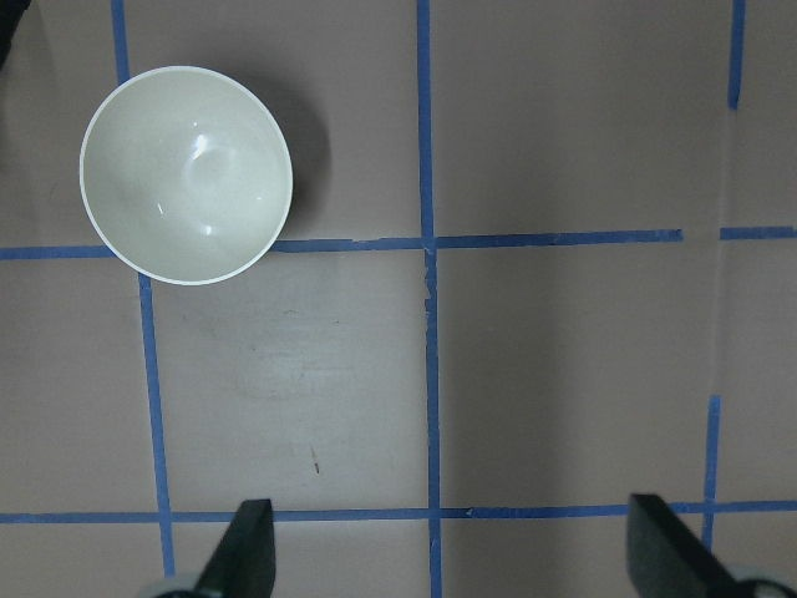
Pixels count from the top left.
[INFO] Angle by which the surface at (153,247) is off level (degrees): 71
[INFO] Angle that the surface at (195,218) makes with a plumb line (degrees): 86
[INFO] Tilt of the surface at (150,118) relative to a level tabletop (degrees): 67
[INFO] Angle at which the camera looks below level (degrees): 82
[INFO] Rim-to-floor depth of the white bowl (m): 0.065
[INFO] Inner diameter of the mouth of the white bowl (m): 0.142
